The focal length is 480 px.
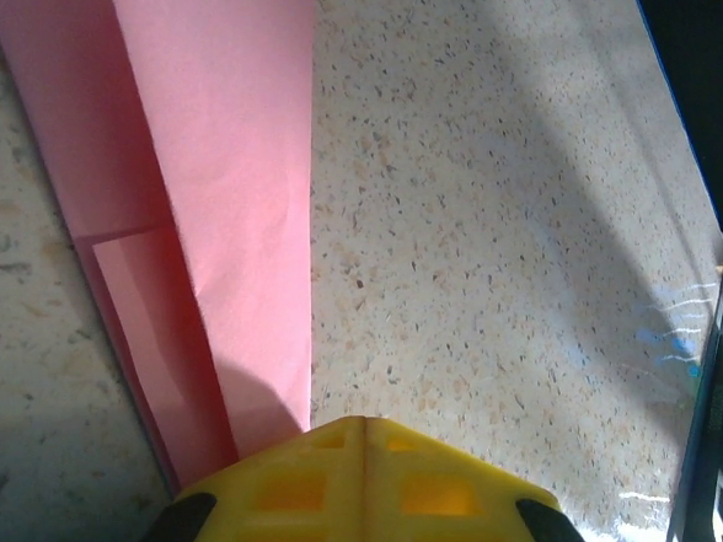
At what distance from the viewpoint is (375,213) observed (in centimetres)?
12.7

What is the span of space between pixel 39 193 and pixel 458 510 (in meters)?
0.081

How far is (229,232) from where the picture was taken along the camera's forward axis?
0.299ft

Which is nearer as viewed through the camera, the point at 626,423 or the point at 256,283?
the point at 256,283

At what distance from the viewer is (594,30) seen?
0.315m

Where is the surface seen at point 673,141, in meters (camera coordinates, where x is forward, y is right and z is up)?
(0.405, 0.264, 0.110)

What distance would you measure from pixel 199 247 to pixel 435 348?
0.235ft

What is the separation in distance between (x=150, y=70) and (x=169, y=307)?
0.043m

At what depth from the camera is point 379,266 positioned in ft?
0.406

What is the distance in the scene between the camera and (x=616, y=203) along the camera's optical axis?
0.869 feet

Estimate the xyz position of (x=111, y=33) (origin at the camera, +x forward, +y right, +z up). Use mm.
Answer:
(82, -44, 41)

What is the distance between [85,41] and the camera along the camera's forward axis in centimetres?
7.9

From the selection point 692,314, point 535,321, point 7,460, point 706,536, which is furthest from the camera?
point 692,314

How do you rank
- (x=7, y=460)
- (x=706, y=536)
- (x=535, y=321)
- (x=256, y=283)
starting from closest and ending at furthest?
(x=7, y=460)
(x=256, y=283)
(x=535, y=321)
(x=706, y=536)

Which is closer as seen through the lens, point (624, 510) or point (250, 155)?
point (250, 155)

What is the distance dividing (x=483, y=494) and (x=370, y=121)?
0.101 m

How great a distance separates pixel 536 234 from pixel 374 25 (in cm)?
9.9

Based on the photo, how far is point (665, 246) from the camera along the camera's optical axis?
314 mm

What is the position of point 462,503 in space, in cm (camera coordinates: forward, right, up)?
(7.0, 1.5, -3.4)

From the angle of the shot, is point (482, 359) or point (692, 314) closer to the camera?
point (482, 359)

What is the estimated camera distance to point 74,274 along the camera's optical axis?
7.5cm

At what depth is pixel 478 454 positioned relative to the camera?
13.4 centimetres

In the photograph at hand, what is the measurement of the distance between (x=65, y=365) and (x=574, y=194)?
21.8cm
